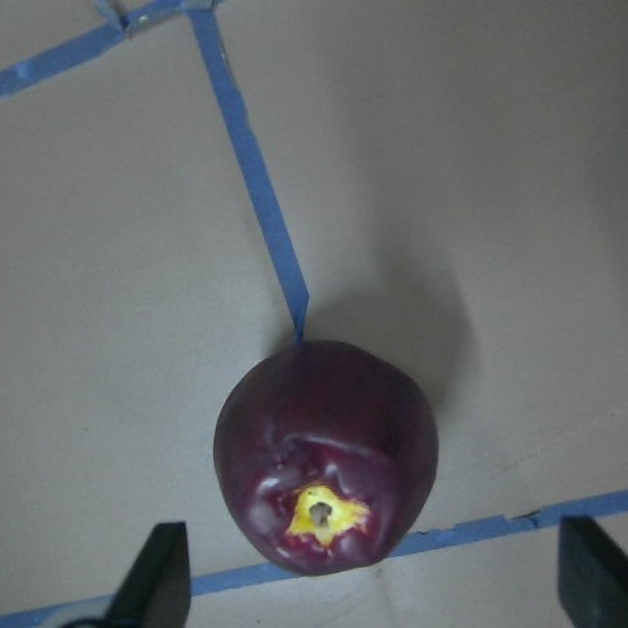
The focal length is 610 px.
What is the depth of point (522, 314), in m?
0.234
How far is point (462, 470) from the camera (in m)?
0.253
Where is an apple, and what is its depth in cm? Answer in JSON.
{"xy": [326, 435], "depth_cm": 19.1}
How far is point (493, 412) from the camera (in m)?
0.245
